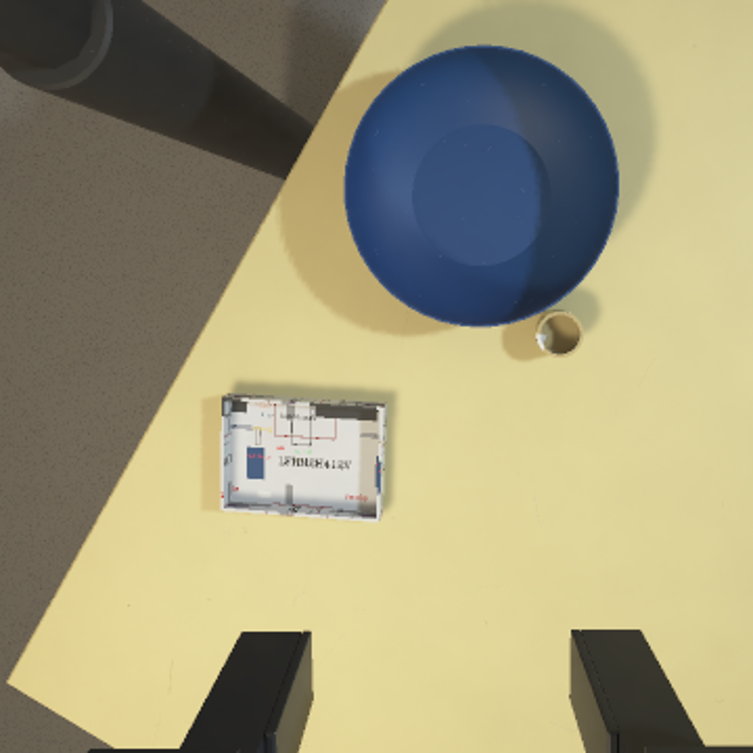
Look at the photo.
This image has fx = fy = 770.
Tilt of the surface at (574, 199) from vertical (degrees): 56 degrees
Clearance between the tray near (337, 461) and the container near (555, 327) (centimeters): 11.2 centimetres
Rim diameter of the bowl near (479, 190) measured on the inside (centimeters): 16.3 centimetres
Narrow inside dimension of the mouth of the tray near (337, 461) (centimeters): 7.7 centimetres
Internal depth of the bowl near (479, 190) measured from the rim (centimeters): 4.6 centimetres
